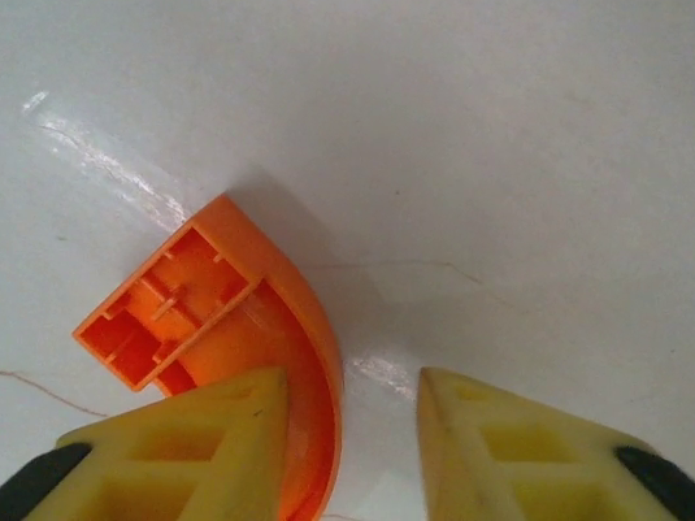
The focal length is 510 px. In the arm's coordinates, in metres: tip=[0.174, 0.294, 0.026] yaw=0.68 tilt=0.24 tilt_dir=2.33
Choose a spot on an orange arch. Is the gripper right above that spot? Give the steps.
Orange arch: at (220, 300)
Where the gripper would land: (354, 369)
Gap right in the image ≈ -0.022 m
Gap up in the image ≈ 0.019 m
Image right, in the arm's axes = (cos(yaw), sin(yaw)) = (cos(0.68), sin(0.68)) = (0.778, 0.629)
Image up, in the arm's axes = (-sin(yaw), cos(yaw)) = (-0.629, 0.778)
Move = gap right * image right + gap up * image up = -0.022 * (0.778, 0.629) + 0.019 * (-0.629, 0.778) = (-0.029, 0.001) m
Target = tip + move = (0.174, 0.294) + (-0.029, 0.001) = (0.145, 0.295) m
Length of the move = sqrt((-0.029)^2 + 0.001^2) = 0.029 m
Lined up (within 0.02 m)? 0.029 >= 0.02, so no
